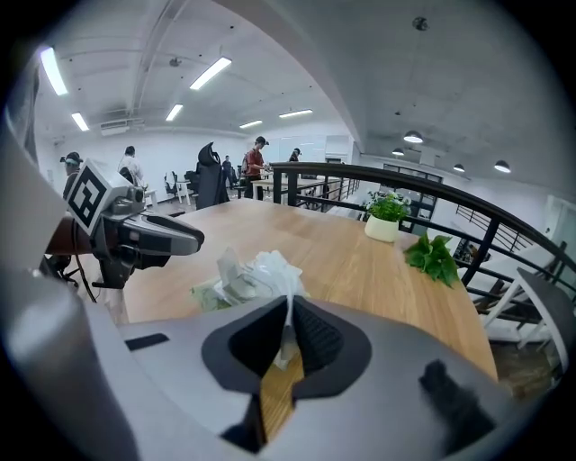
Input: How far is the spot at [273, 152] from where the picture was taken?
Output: The depth is 5.265 meters.
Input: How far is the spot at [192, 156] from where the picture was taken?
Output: The depth is 4.460 meters.
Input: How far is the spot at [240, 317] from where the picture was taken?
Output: The depth is 0.071 meters.
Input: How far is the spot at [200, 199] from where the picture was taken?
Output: The depth is 1.085 meters.
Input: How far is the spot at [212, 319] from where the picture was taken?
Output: The depth is 0.062 meters.
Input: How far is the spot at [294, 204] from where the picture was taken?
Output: The depth is 1.030 meters.
